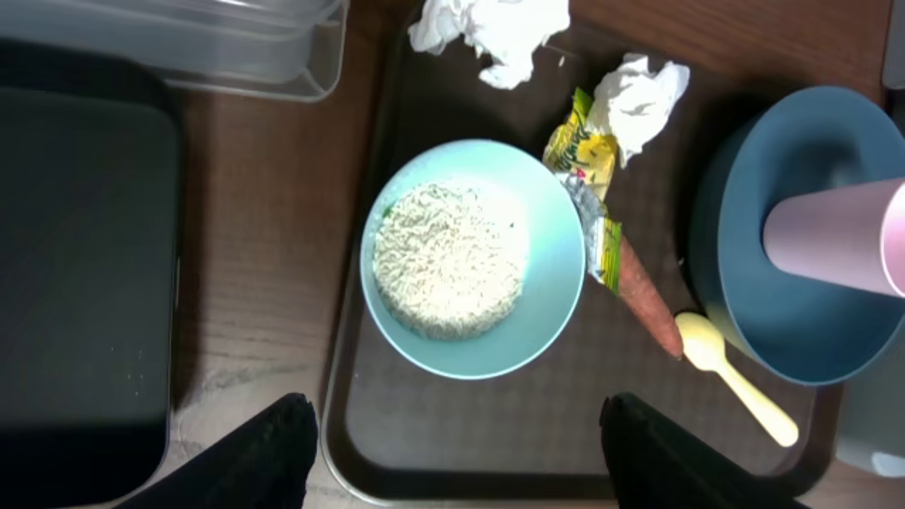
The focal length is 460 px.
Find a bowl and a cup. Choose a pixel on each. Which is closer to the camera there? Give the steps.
Bowl: at (482, 163), depth ≈ 24.2 cm
Cup: at (835, 231), depth ≈ 28.8 cm
Depths: 24.2 < 28.8
Answer: bowl
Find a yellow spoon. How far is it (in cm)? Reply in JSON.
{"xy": [702, 338], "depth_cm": 32.0}
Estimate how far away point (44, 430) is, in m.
0.21
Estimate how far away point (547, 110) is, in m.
0.29
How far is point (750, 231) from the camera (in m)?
0.34
